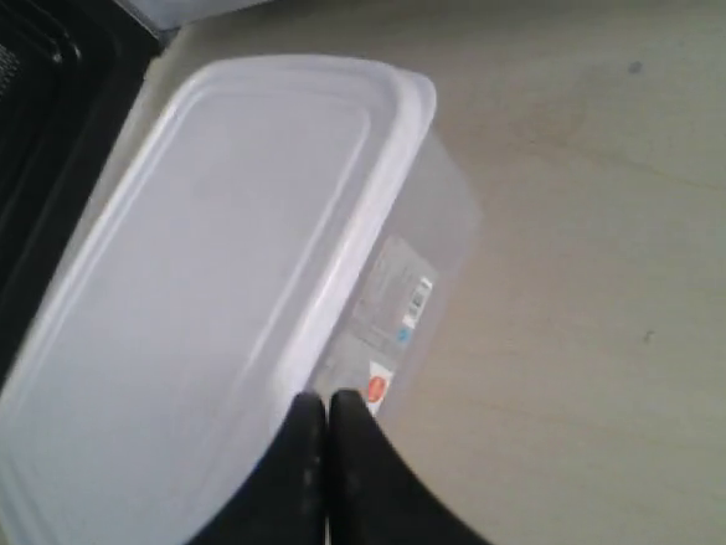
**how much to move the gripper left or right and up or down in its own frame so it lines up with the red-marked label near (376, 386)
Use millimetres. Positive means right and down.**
[17, 29]

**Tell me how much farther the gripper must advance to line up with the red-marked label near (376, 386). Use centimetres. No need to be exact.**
7

